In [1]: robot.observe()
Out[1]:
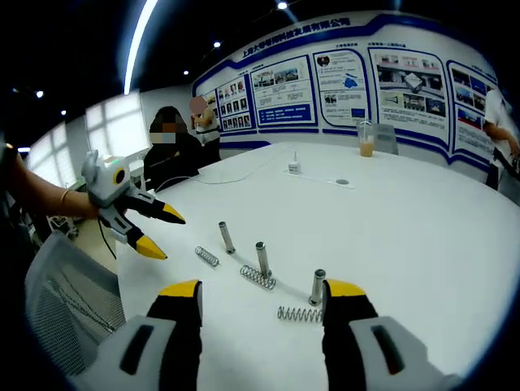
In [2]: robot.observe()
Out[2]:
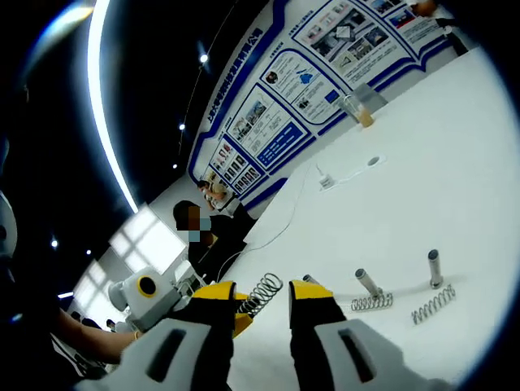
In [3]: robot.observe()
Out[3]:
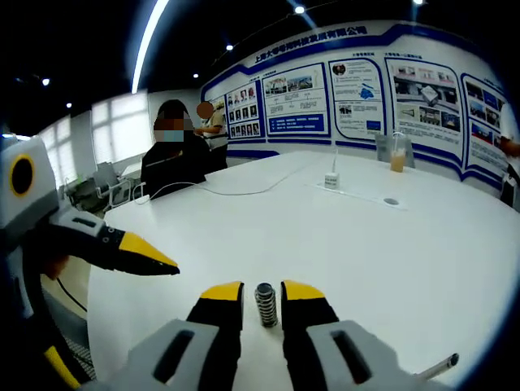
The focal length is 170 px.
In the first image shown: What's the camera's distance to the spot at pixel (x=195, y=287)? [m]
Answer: That's 0.089 meters.
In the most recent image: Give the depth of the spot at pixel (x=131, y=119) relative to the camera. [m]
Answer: 3.020 meters from the camera.
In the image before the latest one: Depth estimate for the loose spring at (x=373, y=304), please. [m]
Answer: It's 0.145 meters away.
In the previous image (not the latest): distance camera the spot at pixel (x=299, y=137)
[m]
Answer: 2.338 meters from the camera.
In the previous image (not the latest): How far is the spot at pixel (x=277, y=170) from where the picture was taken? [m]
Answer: 3.009 meters.
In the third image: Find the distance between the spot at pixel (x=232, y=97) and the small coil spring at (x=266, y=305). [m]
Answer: roughly 3.814 meters
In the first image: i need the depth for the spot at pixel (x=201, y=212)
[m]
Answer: Close to 0.417 meters.
